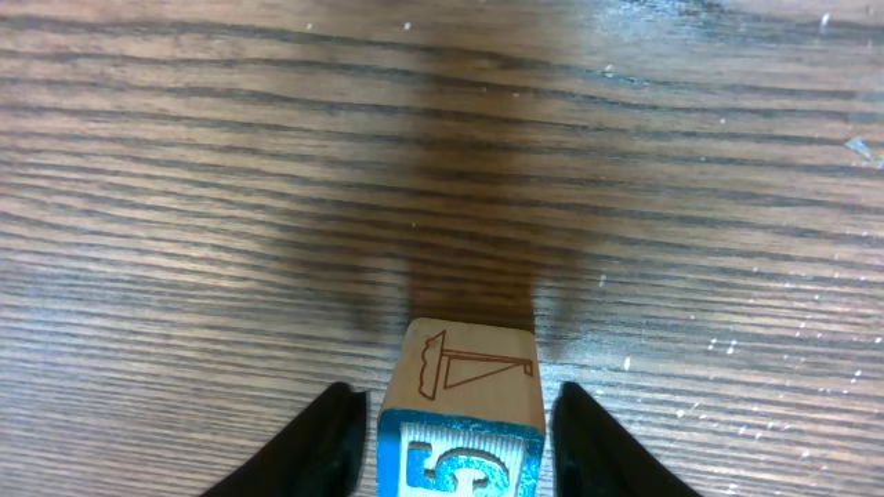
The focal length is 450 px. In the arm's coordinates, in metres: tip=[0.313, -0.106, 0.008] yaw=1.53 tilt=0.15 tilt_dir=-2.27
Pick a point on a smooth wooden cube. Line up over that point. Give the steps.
Smooth wooden cube: at (462, 425)
Going straight down, the gripper lands at: (439, 407)
Gap right in the image ~ 0.006 m
Gap up in the image ~ 0.008 m (as if seen from straight overhead; perspective puts the point's pixel below the landing spot)
Image right, in the arm's axes = (cos(yaw), sin(yaw)) = (cos(1.53), sin(1.53)) = (0.041, 0.999)
Image up, in the arm's axes = (-sin(yaw), cos(yaw)) = (-0.999, 0.041)
Move = gap right * image right + gap up * image up = 0.006 * (0.041, 0.999) + 0.008 * (-0.999, 0.041) = (-0.008, 0.006) m
New position = tip + move = (0.313, -0.106) + (-0.008, 0.006) = (0.305, -0.100) m
Distance to move = sqrt((-0.008)**2 + 0.006**2) = 0.010 m
Already lined up (within 0.02 m)? 0.010 < 0.02, so yes
